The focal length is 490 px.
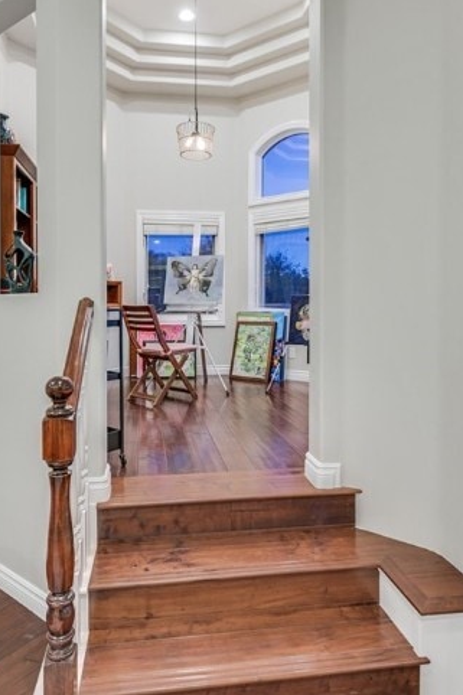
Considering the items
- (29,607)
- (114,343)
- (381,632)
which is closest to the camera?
(381,632)

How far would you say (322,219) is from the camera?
2.39 metres

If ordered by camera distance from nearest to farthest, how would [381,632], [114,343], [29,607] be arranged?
[381,632]
[29,607]
[114,343]

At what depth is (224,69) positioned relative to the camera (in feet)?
16.4

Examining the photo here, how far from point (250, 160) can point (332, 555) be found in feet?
14.7

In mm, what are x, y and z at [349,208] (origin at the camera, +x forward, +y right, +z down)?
(2360, 573, -688)

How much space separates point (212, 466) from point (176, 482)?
0.96ft

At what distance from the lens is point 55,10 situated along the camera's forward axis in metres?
2.10

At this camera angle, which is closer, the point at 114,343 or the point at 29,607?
the point at 29,607

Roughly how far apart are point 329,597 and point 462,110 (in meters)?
2.05

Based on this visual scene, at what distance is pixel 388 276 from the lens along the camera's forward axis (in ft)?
7.49

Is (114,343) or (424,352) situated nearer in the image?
(424,352)

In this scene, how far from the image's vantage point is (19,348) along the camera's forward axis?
244cm

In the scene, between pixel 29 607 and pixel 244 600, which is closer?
pixel 244 600

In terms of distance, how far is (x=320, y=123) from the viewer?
232 cm

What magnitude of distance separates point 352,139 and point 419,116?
0.31 metres

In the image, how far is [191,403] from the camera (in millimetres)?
4443

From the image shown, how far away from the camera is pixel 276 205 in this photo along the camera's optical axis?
5.40 meters

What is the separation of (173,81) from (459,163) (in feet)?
13.3

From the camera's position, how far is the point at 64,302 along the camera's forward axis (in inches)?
88.0

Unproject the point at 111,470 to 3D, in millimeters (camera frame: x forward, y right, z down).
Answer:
(2670, -648, 648)

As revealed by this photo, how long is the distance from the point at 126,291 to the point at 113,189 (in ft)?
3.75

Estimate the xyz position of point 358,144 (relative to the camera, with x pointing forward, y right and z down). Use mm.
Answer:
(2298, 606, -980)
